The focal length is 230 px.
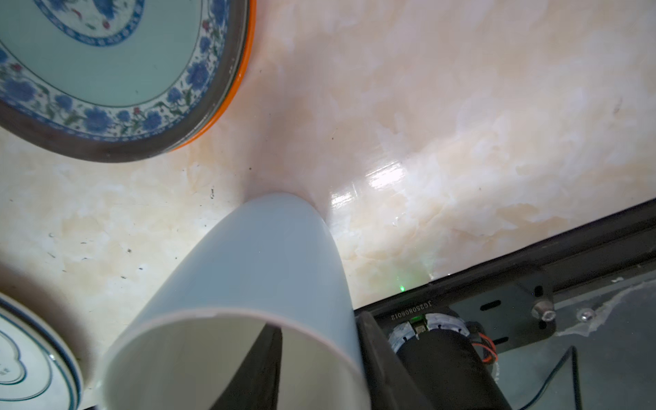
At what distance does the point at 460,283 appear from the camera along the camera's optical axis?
18.9 centimetres

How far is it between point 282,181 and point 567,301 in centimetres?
24.1

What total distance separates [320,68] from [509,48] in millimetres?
106

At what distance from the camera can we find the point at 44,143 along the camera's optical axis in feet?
0.363

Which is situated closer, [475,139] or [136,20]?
[136,20]

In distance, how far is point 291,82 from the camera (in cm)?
13.0

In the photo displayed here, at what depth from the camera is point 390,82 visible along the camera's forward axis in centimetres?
13.3

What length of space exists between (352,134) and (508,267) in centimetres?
15.6

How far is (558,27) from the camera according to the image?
0.417 ft

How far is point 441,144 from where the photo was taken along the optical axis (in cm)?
14.8

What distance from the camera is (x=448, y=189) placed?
160 mm

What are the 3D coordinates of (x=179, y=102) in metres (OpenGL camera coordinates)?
(-0.077, 0.050, -0.115)

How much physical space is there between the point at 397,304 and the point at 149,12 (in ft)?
0.764

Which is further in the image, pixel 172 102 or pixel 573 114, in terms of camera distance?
pixel 573 114

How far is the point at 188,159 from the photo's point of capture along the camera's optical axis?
0.475 feet

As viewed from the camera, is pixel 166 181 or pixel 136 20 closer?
pixel 136 20

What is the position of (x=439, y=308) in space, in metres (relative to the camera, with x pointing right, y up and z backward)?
(0.086, -0.075, -0.188)

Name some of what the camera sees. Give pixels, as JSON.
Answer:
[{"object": "light-blue mug", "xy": [265, 271]}]
